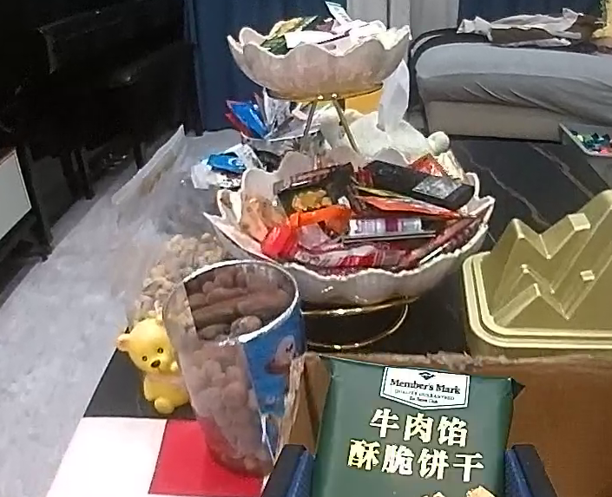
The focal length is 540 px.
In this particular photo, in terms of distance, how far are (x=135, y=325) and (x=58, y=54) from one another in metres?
1.33

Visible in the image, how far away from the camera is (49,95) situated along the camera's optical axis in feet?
5.17

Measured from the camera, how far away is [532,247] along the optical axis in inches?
13.99

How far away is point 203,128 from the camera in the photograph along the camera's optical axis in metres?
2.59

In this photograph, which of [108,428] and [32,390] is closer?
[108,428]

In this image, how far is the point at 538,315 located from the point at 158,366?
1.020ft

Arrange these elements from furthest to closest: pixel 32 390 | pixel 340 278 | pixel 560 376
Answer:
pixel 32 390 > pixel 340 278 > pixel 560 376

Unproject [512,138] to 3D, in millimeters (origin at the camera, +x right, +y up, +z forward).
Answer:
(716, 410, 1777)

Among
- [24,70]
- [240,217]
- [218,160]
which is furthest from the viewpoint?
[24,70]

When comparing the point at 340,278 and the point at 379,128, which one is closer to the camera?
the point at 340,278

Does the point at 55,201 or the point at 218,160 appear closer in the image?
the point at 218,160

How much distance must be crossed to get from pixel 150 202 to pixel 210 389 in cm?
24.4

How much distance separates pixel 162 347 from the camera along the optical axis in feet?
1.45

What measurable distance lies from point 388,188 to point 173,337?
1.015 ft

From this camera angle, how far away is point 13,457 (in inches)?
36.70

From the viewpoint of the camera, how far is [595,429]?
27.3 cm

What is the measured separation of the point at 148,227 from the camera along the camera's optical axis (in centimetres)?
51.0

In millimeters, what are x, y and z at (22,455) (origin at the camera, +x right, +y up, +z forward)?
(-608, -393, 935)

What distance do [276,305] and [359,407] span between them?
0.27 meters

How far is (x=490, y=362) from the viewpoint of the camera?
10.25 inches

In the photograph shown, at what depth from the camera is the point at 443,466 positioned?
0.346ft

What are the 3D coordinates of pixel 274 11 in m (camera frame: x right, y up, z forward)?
(-0.183, 1.106, 2.330)

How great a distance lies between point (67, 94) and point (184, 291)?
1.61 m
